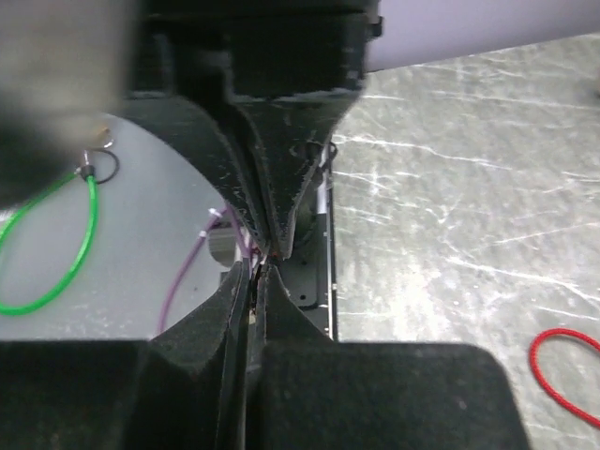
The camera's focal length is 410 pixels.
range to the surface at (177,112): 78 mm
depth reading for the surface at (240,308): 98 mm
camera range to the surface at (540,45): 562 mm
